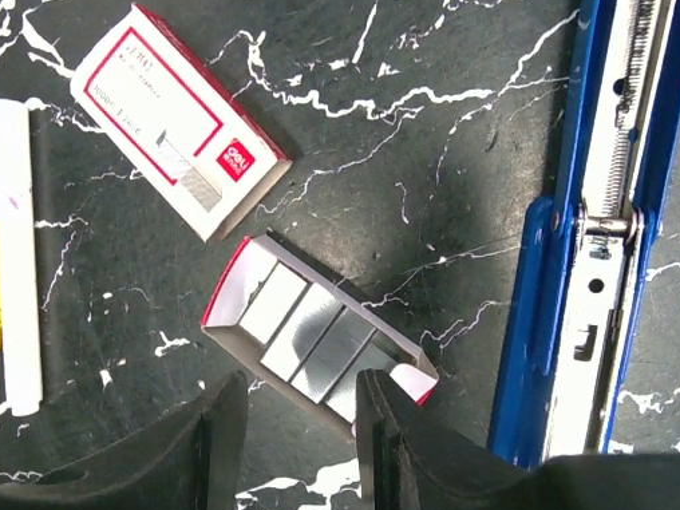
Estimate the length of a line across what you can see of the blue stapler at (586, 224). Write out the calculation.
Real size ≈ 3.6 cm
Endpoints: (528, 213), (655, 238)
Apparent size = sqrt((655 - 528)^2 + (238 - 213)^2) = 129 px
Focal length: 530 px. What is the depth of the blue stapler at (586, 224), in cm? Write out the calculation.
Depth = focal length * real size / apparent size = 530 * 3.6 / 129 = 14.8 cm
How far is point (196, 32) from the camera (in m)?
0.17
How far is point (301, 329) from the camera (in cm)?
17.8
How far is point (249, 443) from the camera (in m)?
0.20
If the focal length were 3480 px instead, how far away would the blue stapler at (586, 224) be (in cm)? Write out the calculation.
Depth = focal length * real size / apparent size = 3480 * 3.6 / 129 = 97.1 cm
